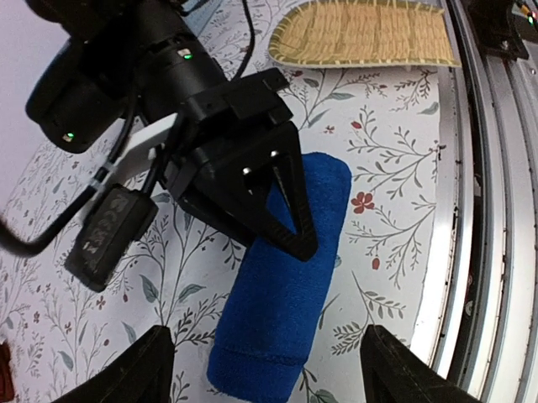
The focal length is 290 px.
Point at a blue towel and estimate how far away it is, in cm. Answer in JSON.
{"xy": [286, 303], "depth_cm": 14.5}
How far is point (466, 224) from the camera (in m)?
0.191
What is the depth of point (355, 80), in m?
0.276
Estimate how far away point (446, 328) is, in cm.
16.3
